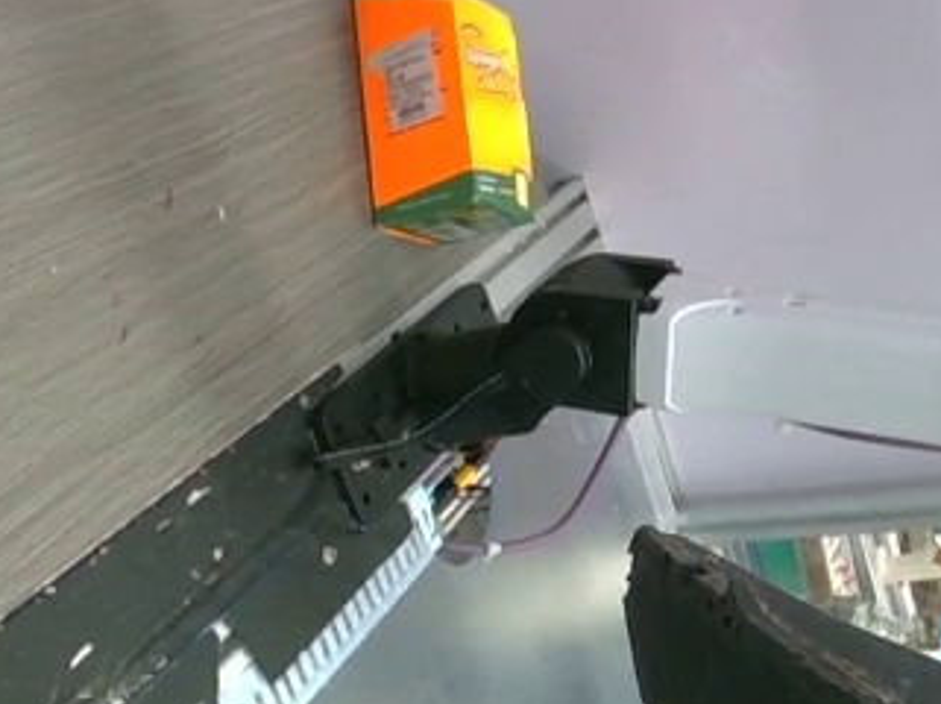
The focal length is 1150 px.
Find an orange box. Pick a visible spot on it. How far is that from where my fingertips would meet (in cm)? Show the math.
Where the fingertips would meet: pixel (290, 541), depth ≈ 14.9 cm
Orange box: pixel (441, 68), depth ≈ 62.7 cm
Ahead = object depth - fingertip depth = 62.7 - 14.9 = 47.8 cm
Right of the fingertips ≈ 7.1 cm
Down from the fingertips ≈ -19.8 cm
Distance = √(ahead² + right² + down²) = √(47.8² + 7.1² + (-19.8)²) = 52.2 cm
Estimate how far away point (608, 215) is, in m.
0.888
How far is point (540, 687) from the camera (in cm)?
73.2
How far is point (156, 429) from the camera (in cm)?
50.1
